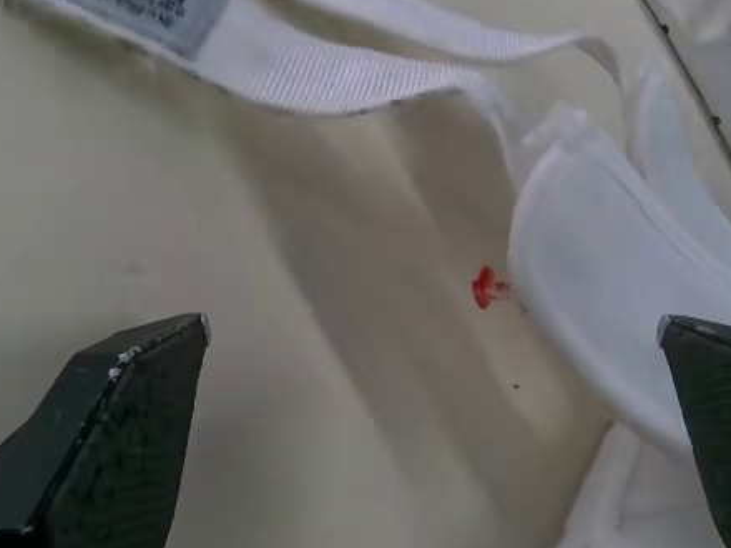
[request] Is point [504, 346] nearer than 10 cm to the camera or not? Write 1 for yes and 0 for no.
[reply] 0
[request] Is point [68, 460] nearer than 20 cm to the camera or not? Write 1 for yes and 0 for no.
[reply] 1
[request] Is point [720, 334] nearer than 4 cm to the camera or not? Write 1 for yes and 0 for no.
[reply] 0
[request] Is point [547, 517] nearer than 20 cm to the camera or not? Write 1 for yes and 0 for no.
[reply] 1
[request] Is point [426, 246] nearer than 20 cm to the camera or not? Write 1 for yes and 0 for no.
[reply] 1
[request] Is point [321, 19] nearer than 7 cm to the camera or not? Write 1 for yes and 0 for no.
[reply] 0
